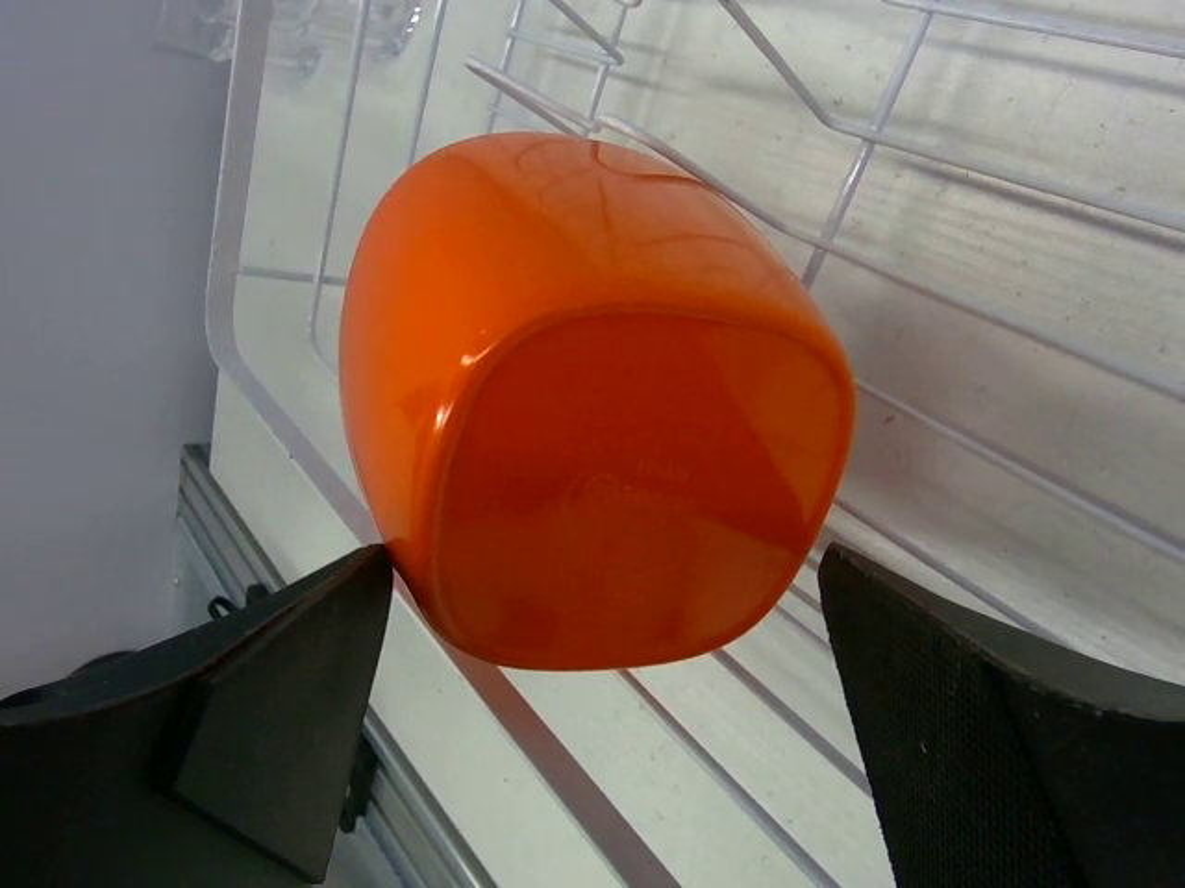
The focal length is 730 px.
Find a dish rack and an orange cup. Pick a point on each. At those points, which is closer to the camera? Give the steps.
Dish rack: at (985, 295), depth ≈ 19.3 cm
Orange cup: at (598, 393), depth ≈ 11.3 cm
Depths: 11.3 < 19.3
Answer: orange cup
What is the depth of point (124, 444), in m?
0.645
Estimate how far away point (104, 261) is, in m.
0.566
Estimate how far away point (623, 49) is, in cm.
27.5
